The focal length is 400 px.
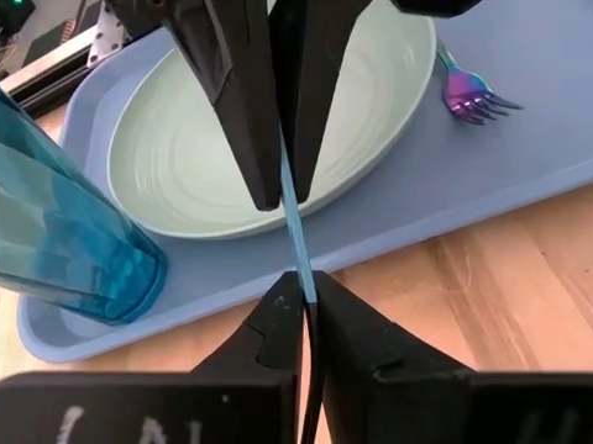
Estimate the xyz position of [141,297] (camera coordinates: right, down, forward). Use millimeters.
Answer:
(-98, 48, 245)

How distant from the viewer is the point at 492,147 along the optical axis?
228 mm

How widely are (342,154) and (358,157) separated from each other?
0.01m

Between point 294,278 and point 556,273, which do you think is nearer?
point 294,278

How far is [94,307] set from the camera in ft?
0.76

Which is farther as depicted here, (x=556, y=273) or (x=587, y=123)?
(x=587, y=123)

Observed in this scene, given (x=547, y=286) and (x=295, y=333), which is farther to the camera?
(x=547, y=286)

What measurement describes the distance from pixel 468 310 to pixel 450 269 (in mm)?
22

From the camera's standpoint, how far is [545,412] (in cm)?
3.7

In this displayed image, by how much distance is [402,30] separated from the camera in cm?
26.8

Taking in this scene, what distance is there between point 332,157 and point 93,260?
0.513ft

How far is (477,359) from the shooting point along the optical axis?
17.7cm

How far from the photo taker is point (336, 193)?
215mm

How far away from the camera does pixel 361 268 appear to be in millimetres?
219

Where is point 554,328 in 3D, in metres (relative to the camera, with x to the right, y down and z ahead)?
(0.107, 0.045, 0.174)

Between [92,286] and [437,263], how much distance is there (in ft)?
0.62

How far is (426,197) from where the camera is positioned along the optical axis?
0.23 meters
